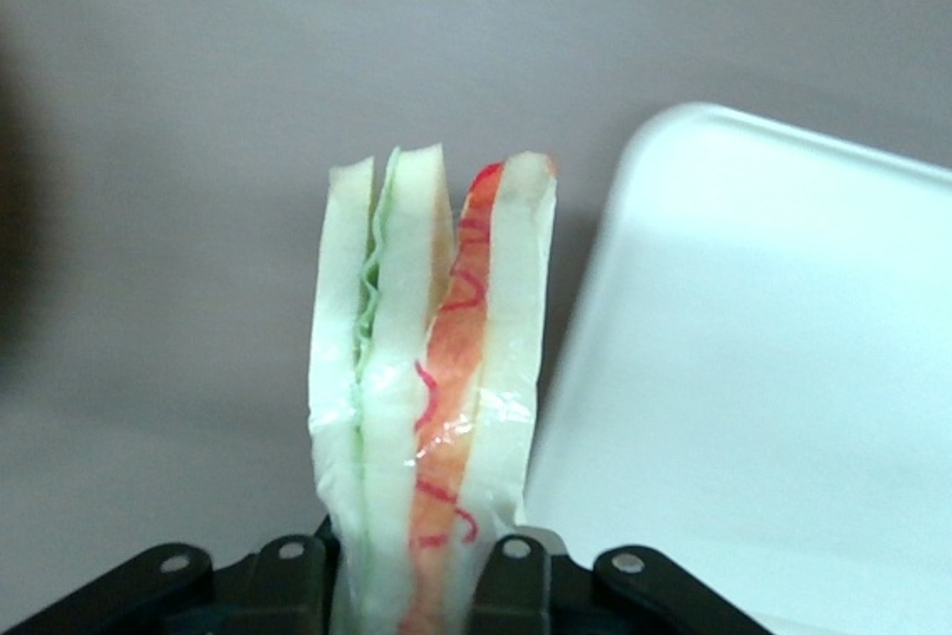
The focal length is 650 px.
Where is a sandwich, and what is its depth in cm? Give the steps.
Location: (428, 431)
Edges: (310, 405), (532, 425)
Size in the image = sqrt((532 - 310)^2 + (425 - 405)^2) = 223 px
True size: about 4.4 cm
Depth = focal length * true size / size in the image = 650 * 4.4 / 223 = 12.8 cm
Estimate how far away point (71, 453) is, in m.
0.337
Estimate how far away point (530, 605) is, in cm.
9.6
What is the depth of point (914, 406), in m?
0.322
